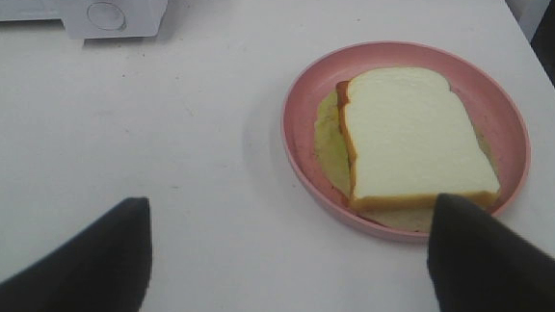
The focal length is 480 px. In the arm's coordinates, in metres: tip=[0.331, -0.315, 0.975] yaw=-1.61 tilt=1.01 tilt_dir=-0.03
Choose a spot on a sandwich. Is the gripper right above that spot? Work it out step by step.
Sandwich: pixel (416, 139)
Going straight down, the gripper lands: below the picture
Gap right in the picture ≈ 0.102 m
Gap up in the picture ≈ 0.158 m
Picture right, in the arm's axes = (cos(yaw), sin(yaw)) = (cos(-1.61), sin(-1.61)) = (-0.039, -0.999)
Picture up, in the arm's axes = (-sin(yaw), cos(yaw)) = (0.999, -0.039)
Move = gap right × picture right + gap up × picture up = 0.102 × (-0.039, -0.999) + 0.158 × (0.999, -0.039) = (0.154, -0.108) m
New position = tip + move = (0.331, -0.315) + (0.154, -0.108) = (0.485, -0.423) m
Distance to move = √(0.154² + (-0.108)²) = 0.188 m
Lined up (within 0.02 m)? 0.188 ≥ 0.02, so no
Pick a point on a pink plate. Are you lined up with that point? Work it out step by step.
Pink plate: pixel (305, 99)
Going straight down, the gripper lands: below the picture
Gap right in the picture ≈ 0.018 m
Gap up in the picture ≈ 0.227 m
Picture right, in the arm's axes = (cos(yaw), sin(yaw)) = (cos(-1.61), sin(-1.61)) = (-0.039, -0.999)
Picture up, in the arm's axes = (-sin(yaw), cos(yaw)) = (0.999, -0.039)
Move = gap right × picture right + gap up × picture up = 0.018 × (-0.039, -0.999) + 0.227 × (0.999, -0.039) = (0.226, -0.027) m
New position = tip + move = (0.331, -0.315) + (0.226, -0.027) = (0.557, -0.342) m
Distance to move = √(0.226² + (-0.027)²) = 0.228 m
Lined up (within 0.02 m)? 0.228 ≥ 0.02, so no
